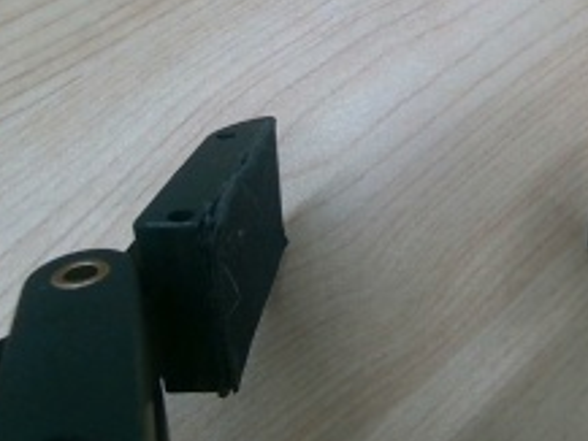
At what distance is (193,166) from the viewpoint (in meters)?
0.084

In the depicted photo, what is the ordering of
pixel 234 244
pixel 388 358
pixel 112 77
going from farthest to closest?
pixel 112 77
pixel 388 358
pixel 234 244

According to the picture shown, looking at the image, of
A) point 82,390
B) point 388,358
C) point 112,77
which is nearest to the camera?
point 82,390

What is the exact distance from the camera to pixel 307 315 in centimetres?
10.4

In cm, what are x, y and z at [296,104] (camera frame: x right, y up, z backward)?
(0.1, 2.4, -11.9)

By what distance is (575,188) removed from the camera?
0.339 ft

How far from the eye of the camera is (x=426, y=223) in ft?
0.348

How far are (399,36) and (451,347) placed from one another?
0.215ft

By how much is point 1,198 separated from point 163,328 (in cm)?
6.2

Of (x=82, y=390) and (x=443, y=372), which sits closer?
(x=82, y=390)

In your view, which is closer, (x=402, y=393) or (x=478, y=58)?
(x=402, y=393)

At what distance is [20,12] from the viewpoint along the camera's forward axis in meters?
0.138

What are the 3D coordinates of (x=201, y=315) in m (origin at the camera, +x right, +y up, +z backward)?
(-0.011, -0.011, -0.075)

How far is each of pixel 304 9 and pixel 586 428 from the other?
0.325ft

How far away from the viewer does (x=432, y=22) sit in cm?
12.2

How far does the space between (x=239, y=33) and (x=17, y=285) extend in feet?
0.210

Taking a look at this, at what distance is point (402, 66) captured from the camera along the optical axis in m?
0.119

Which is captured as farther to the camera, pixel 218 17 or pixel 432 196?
pixel 218 17

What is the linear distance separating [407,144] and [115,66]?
63 mm

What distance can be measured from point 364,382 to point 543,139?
0.187 feet

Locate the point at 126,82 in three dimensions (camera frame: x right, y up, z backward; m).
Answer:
(-0.034, 0.029, -0.127)

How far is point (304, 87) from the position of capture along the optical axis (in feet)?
0.395

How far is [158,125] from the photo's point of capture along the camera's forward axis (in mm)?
122
